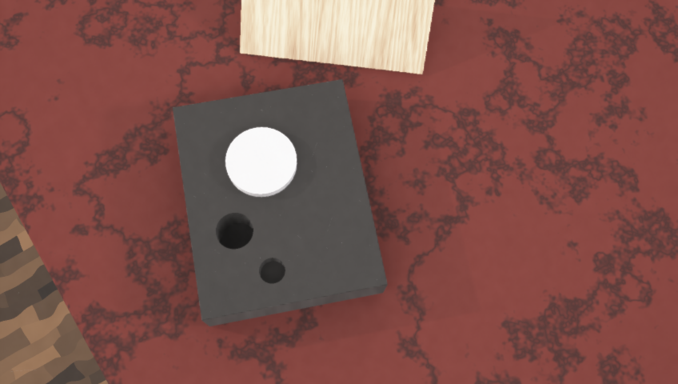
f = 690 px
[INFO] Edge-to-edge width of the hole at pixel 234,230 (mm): 28 mm
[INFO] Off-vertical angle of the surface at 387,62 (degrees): 44 deg
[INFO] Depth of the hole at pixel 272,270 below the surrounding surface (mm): 12 mm
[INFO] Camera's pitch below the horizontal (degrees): 72 deg
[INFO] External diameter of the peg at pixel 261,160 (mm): 53 mm
